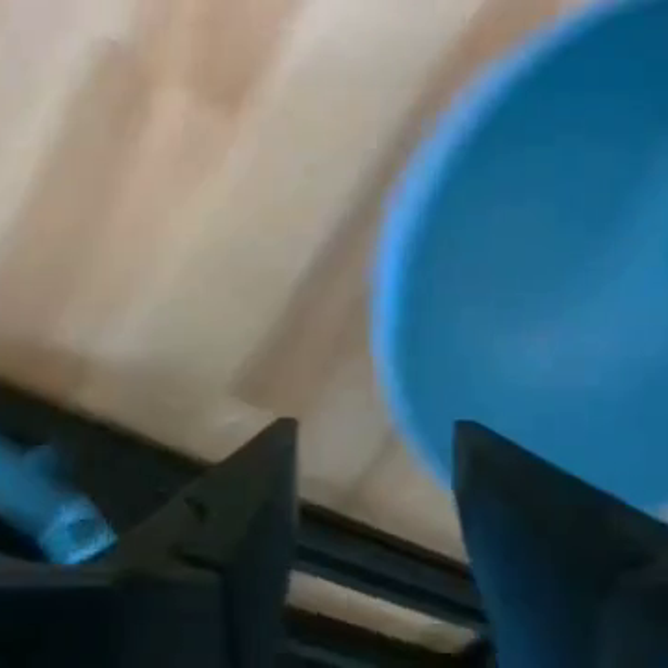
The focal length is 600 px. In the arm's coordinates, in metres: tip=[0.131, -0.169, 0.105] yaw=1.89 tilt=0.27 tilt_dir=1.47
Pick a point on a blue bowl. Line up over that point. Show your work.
Blue bowl: pixel (644, 247)
Where the gripper would land: (264, 238)
Offset right in the picture ~ 0.146 m
Offset up in the picture ~ -0.005 m
Picture right, in the arm's axes = (cos(yaw), sin(yaw)) = (cos(1.89), sin(1.89)) = (-0.314, 0.949)
Picture up, in the arm's axes = (-sin(yaw), cos(yaw)) = (-0.949, -0.314)
Move = offset right * picture right + offset up * picture up = 0.146 * (-0.314, 0.949) + (-0.005) * (-0.949, -0.314) = (-0.041, 0.140) m
New position = tip + move = (0.131, -0.169) + (-0.041, 0.140) = (0.090, -0.029) m
Length of the move = sqrt((-0.041)**2 + 0.140**2) = 0.146 m
Lined up to begin with (within 0.02 m)? 0.146 >= 0.02, so no
